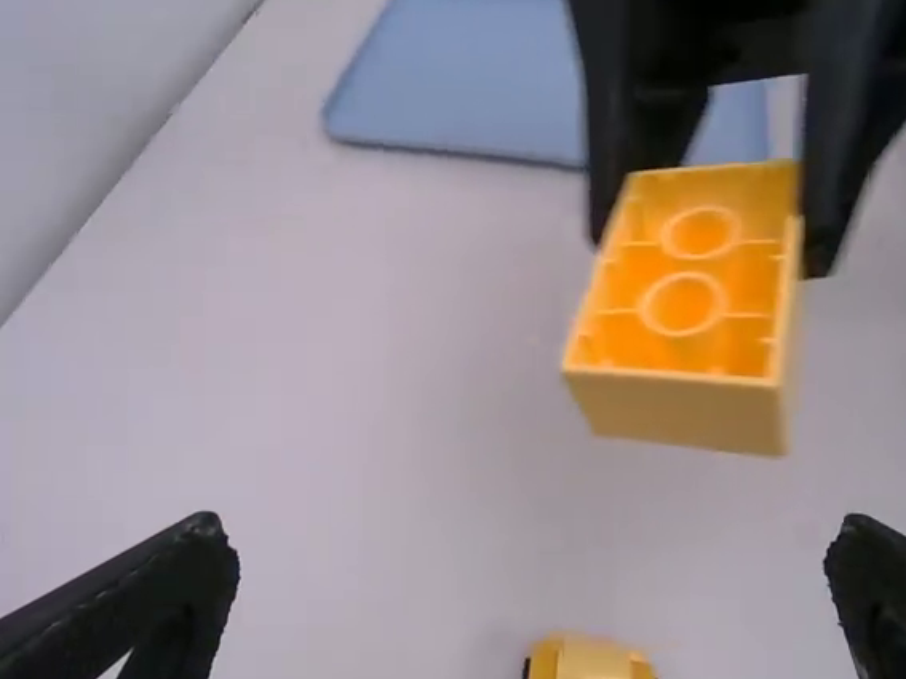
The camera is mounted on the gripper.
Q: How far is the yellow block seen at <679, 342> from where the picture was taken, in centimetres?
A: 9.3 centimetres
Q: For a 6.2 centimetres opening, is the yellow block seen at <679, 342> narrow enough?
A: Yes
